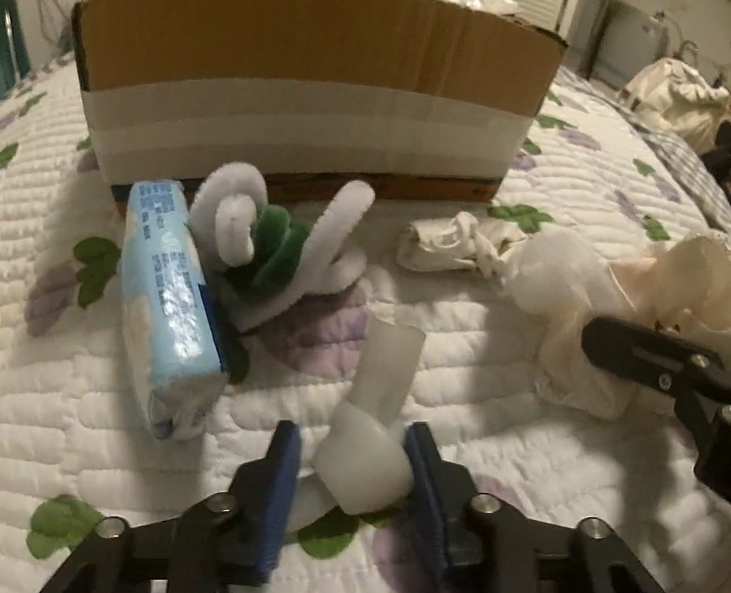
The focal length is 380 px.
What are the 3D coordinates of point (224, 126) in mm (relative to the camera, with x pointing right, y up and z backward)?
(-55, 69, -132)

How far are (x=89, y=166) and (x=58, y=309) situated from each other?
109 mm

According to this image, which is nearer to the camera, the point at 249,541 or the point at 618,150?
the point at 249,541

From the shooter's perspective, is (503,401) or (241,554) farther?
(503,401)

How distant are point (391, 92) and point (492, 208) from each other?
0.323ft

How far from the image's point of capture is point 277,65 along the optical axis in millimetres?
117

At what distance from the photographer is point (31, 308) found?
0.132m

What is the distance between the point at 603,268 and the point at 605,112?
16.51 inches

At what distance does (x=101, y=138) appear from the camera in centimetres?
11.7

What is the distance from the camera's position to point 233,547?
6.3 centimetres

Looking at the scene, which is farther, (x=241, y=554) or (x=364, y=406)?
(x=364, y=406)

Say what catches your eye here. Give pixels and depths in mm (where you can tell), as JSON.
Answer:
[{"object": "open brown cardboard box", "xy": [318, 88], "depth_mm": 129}, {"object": "white quilted bedspread", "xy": [20, 477]}]

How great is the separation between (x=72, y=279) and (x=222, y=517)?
0.146 meters

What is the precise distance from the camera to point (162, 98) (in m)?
0.113

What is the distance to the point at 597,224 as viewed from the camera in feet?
0.681

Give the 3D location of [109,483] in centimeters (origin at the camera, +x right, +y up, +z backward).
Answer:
(-9.0, -6.3, -9.7)

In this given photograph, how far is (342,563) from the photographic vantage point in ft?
0.298

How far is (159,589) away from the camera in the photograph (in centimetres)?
7.5
